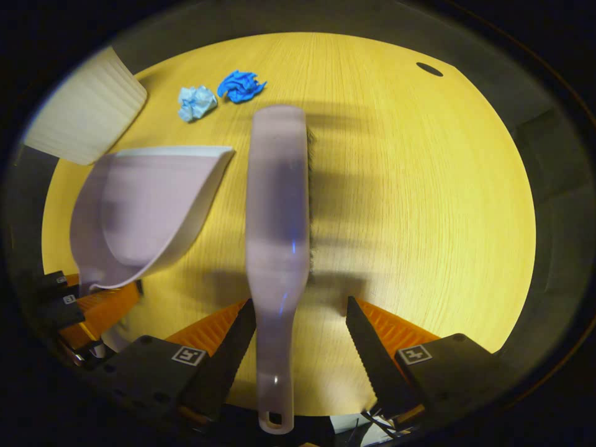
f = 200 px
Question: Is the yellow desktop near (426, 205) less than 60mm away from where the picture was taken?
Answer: No

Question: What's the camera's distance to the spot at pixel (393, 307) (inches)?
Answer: 5.7in

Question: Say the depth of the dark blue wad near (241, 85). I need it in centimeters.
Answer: 16.2cm

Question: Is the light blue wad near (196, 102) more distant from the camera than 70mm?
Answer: Yes

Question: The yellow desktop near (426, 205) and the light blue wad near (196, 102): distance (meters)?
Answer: 0.265m

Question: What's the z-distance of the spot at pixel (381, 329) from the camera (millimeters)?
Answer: 95mm

